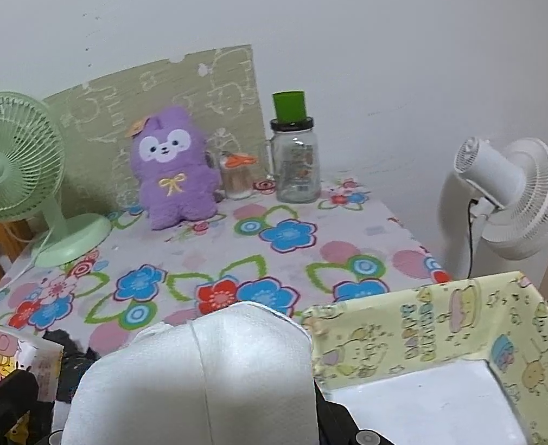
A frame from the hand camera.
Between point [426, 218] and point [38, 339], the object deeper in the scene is point [426, 218].
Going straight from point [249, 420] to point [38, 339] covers 11.4 cm.
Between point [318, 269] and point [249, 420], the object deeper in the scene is point [318, 269].
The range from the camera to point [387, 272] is 38.8 cm.
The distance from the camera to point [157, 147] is 53.9 cm.
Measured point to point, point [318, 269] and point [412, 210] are 49.6 cm apart.
